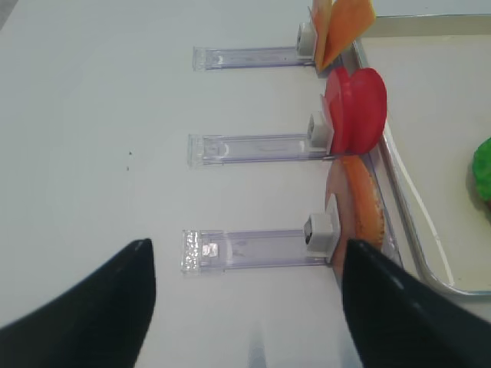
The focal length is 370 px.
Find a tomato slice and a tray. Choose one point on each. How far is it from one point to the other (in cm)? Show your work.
Tomato slice: at (369, 91), depth ≈ 33.3 cm
Tray: at (432, 59), depth ≈ 47.1 cm
Offset across the image ≈ 14.0 cm
Depth offset = 47.1 - 33.3 = 13.8 cm
Distance = √(offset across the image² + depth offset²) = √(14.0² + 13.8²) = 19.7 cm
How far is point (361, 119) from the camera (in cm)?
33.4
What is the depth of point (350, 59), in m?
0.47
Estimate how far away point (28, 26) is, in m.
0.54
